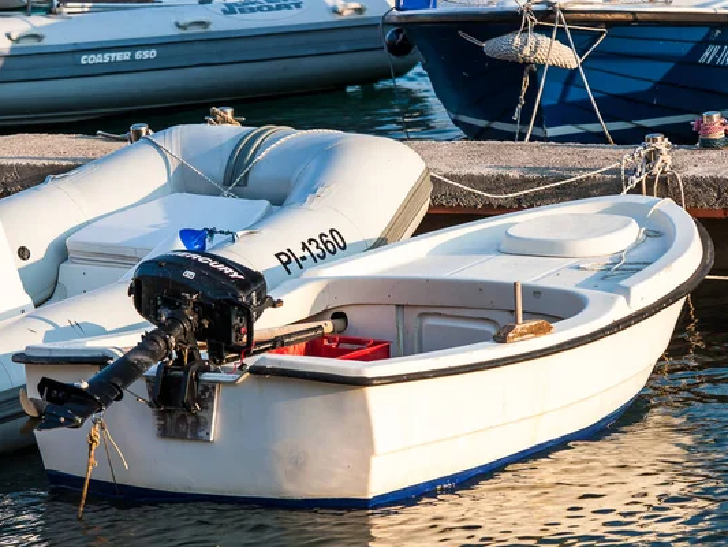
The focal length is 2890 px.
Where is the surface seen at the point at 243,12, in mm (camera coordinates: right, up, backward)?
(-1158, 2508, -27853)

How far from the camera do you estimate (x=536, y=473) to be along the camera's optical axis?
34.4 ft

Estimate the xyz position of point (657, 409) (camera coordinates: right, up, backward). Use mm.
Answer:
(1203, -557, -11850)

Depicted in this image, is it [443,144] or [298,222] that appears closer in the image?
[298,222]

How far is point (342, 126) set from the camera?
2628 cm

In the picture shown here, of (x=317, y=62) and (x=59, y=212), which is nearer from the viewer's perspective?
(x=59, y=212)

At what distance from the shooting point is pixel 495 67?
70.5 ft

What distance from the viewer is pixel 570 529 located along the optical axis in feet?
31.5

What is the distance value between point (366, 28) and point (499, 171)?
563 inches

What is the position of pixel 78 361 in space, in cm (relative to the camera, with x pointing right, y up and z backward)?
(-97, -30, -982)

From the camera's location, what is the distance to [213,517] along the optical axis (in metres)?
9.79

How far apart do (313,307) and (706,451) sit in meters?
1.67

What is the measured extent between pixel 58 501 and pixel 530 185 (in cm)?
502

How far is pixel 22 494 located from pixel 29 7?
59.5 feet

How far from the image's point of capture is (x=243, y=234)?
1240 cm

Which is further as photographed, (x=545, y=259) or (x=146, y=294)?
(x=545, y=259)

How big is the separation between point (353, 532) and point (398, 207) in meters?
4.27

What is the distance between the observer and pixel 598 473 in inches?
413

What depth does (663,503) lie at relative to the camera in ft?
32.7

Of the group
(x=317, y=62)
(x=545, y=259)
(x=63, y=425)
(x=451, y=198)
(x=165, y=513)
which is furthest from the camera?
(x=317, y=62)

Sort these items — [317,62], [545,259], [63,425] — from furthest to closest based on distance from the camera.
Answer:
[317,62] > [545,259] > [63,425]

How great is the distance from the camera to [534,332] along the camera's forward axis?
32.8 ft

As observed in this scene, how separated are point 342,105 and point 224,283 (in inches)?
768
